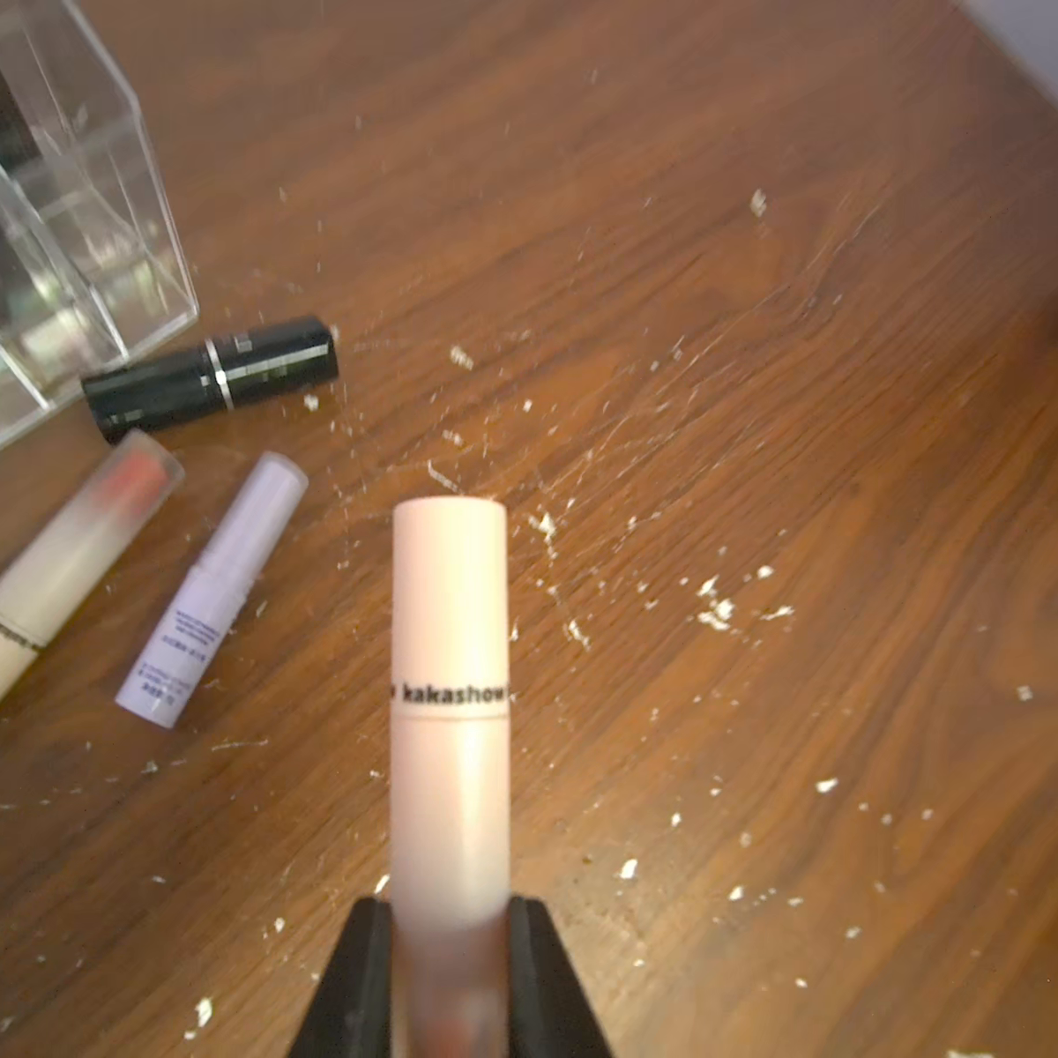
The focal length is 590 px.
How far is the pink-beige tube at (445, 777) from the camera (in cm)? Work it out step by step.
Physical size ≈ 1.7 cm
Edges: (390, 777), (508, 777)
Size in pixels = 508 - 390 = 118 px
Depth = focal length × physical size / size in pixels = 590 × 1.7 / 118 = 8.5 cm
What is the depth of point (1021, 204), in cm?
31.3
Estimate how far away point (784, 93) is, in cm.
30.0
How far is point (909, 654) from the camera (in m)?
0.229
